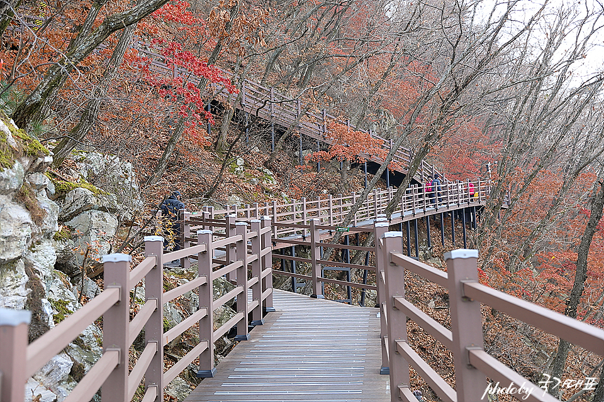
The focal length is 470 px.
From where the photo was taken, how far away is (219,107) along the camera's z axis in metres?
24.9

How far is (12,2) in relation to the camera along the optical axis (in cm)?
646

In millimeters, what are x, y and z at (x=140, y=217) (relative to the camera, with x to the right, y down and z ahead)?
(-3308, 329, 9617)

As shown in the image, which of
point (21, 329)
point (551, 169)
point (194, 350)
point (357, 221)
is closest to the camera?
point (21, 329)

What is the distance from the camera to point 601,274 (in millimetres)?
20188

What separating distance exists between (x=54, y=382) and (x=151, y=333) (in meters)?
0.97

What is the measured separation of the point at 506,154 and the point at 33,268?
2150 centimetres

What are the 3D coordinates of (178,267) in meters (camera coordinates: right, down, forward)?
(-3.10, 1.67, 11.84)

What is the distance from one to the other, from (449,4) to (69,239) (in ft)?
90.5

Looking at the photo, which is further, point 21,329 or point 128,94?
point 128,94

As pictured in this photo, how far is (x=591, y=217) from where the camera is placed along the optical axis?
1082 cm

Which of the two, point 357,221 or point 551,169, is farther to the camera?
point 551,169

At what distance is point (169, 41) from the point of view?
1495 centimetres

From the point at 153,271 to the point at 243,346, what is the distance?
2881 millimetres

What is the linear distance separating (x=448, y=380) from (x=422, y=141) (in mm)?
8518

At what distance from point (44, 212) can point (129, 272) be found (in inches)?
123

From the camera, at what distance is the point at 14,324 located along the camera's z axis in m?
1.38

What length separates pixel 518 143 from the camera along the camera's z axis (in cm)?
2330

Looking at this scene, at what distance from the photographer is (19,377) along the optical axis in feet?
4.66

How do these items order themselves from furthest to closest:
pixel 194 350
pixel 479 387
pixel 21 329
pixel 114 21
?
1. pixel 114 21
2. pixel 194 350
3. pixel 479 387
4. pixel 21 329

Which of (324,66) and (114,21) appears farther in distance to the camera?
(324,66)

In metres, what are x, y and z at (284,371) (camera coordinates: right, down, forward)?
(-0.19, 1.92, 5.29)

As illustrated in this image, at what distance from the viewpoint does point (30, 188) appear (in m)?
5.22
